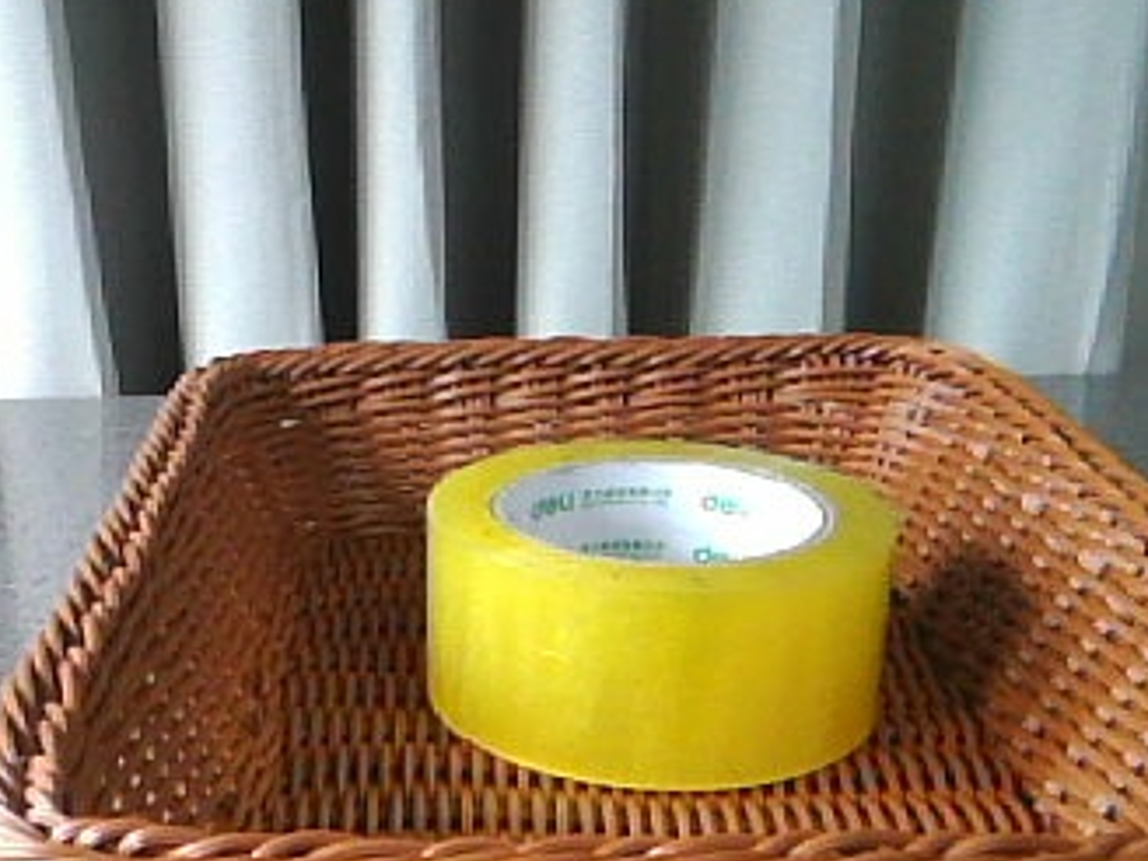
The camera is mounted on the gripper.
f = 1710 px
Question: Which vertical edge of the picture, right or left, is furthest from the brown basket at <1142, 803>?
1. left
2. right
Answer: 1.

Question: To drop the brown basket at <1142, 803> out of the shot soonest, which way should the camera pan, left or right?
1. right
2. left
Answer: 2.

